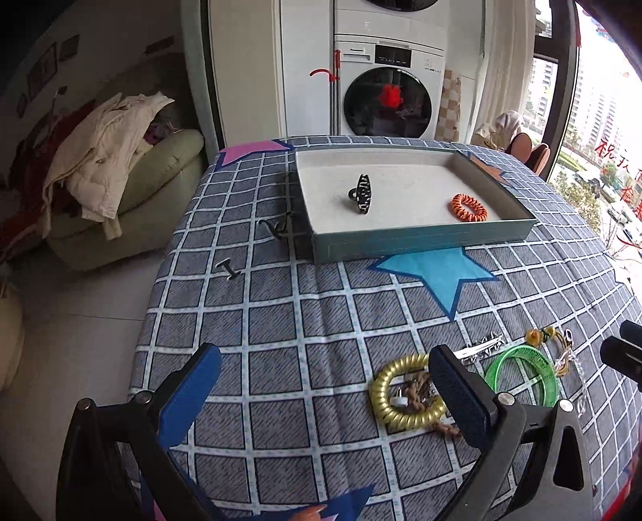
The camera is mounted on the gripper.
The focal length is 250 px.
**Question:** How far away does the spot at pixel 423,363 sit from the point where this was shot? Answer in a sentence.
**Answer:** Its depth is about 0.149 m.

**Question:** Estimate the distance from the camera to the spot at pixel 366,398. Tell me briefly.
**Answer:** Somewhere near 0.145 m.

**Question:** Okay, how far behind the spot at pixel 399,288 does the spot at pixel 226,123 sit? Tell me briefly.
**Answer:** Around 0.669 m, I think.

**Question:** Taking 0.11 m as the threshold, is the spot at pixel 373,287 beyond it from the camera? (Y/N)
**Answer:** Y

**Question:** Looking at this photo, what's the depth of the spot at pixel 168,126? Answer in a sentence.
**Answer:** I'd estimate 0.799 m.

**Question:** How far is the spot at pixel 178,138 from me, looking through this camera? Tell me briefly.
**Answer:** Roughly 0.768 m from the viewpoint.

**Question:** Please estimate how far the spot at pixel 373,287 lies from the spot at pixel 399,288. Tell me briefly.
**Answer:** Roughly 0.023 m in a straight line.

